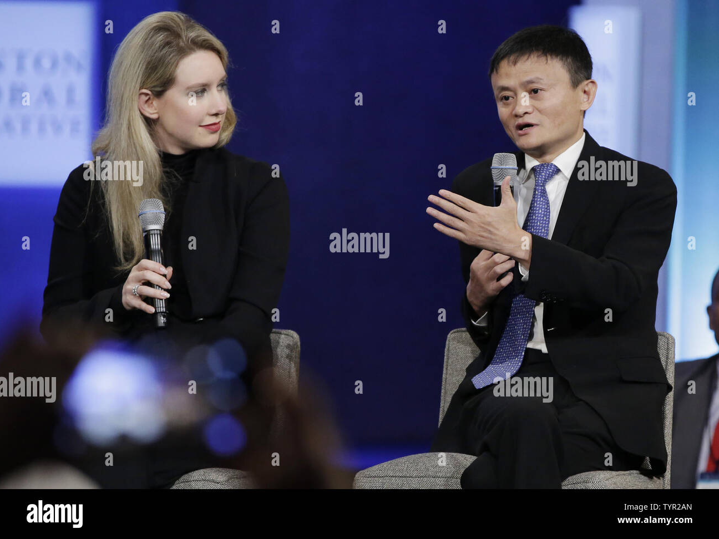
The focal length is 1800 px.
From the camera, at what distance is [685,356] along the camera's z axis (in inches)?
269

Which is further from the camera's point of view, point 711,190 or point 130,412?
point 711,190

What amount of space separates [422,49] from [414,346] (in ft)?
3.93

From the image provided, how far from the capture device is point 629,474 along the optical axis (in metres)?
4.95

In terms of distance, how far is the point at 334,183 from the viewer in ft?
23.8

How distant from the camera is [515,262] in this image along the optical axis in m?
5.35

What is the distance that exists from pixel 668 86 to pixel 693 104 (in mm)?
135

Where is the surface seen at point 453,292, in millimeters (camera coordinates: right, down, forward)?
(388, 95, 7437)

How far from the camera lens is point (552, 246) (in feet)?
16.5

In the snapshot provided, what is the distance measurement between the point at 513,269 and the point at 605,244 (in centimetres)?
29

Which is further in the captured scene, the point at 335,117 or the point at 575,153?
the point at 335,117

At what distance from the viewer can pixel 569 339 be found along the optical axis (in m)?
5.34

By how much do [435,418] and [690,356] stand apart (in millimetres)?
1088

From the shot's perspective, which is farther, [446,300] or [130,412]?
[446,300]

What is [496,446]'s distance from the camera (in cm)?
485

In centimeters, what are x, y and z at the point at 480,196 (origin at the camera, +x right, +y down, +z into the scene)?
(39, -24, 587)

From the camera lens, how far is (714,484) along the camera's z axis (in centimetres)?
630

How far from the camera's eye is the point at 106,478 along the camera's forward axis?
16.3 ft

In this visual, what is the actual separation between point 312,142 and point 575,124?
1794mm

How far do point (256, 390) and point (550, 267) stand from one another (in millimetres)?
1035

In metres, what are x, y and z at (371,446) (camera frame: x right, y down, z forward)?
(0.05, 0.70, 7.12)
